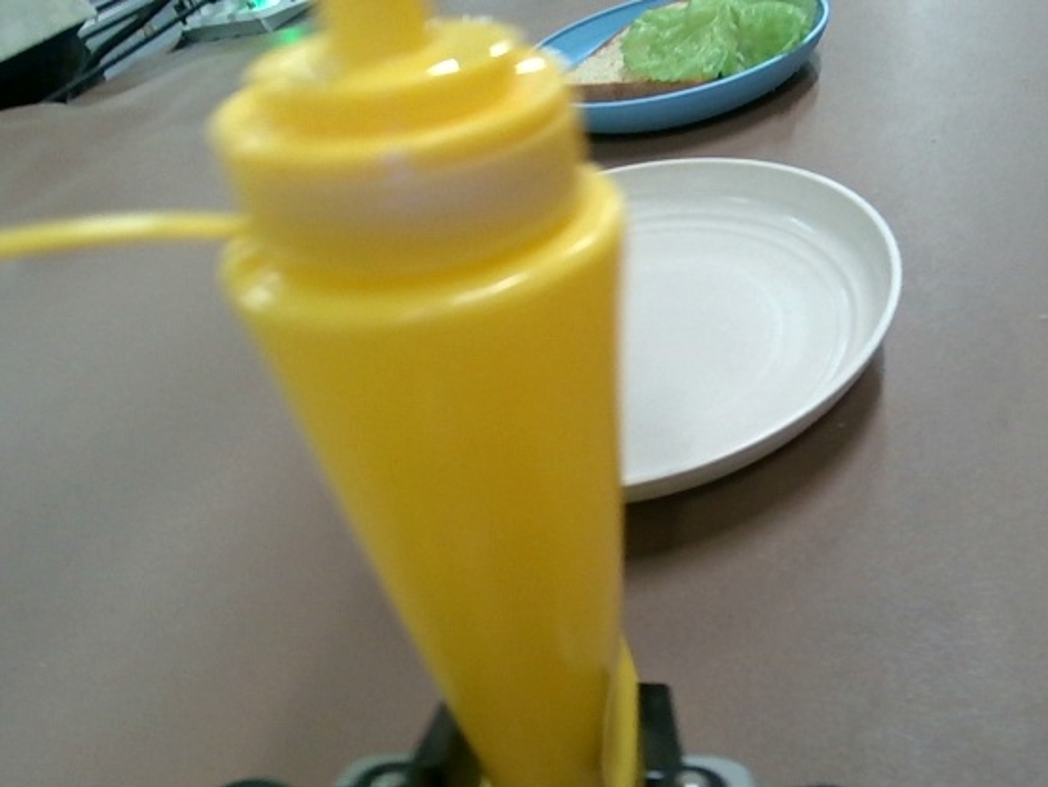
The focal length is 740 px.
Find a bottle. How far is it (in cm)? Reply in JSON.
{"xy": [419, 266], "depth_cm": 6.2}
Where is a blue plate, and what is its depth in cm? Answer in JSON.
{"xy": [688, 105], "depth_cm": 39.2}
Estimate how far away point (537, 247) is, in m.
0.07
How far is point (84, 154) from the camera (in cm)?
66.3
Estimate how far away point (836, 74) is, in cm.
42.4
